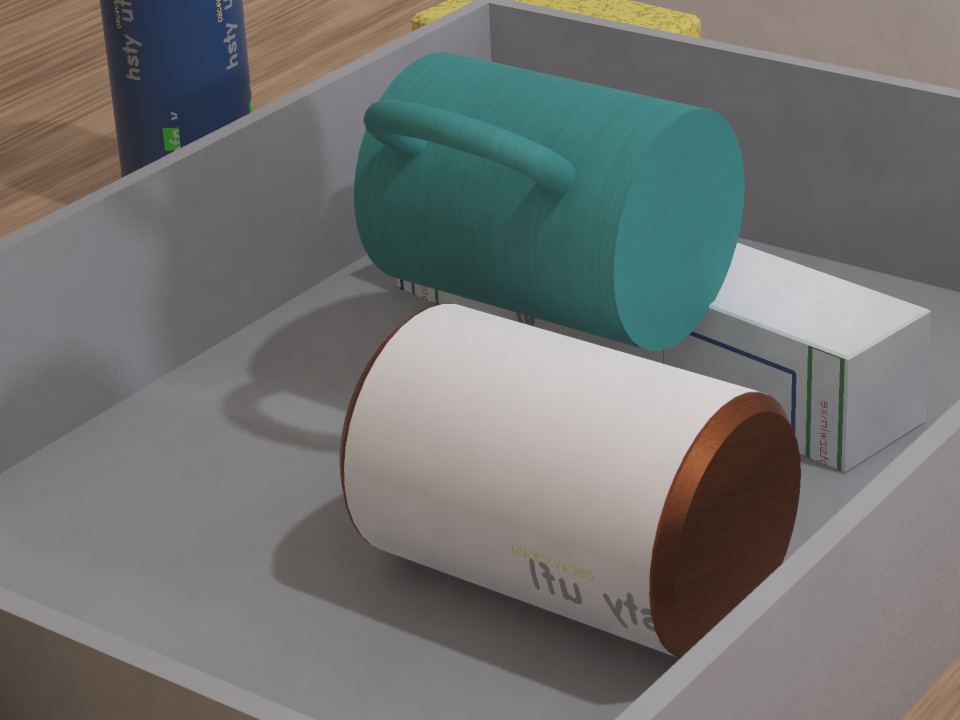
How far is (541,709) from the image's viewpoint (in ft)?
2.063

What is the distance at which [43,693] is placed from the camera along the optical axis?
1.824ft

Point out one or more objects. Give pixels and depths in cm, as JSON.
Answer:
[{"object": "can", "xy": [569, 474], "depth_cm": 62.0}]

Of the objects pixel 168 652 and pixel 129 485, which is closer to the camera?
pixel 168 652

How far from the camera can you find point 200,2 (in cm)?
87.4

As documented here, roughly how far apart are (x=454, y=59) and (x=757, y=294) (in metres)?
0.121

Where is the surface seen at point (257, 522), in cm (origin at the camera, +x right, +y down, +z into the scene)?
(-6.7, 4.9, 71.8)

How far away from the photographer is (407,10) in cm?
112.5

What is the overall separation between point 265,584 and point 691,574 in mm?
137

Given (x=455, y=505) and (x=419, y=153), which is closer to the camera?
(x=455, y=505)

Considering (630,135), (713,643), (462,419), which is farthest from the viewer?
(630,135)

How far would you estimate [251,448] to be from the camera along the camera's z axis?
75.8 cm

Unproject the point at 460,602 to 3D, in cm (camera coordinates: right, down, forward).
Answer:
(-0.6, 6.9, 67.5)

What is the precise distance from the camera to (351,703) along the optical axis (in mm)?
635

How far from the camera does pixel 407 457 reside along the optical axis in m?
0.647

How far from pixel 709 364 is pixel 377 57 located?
189 mm

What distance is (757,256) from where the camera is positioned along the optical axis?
0.773 meters

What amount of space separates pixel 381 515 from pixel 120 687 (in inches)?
5.45
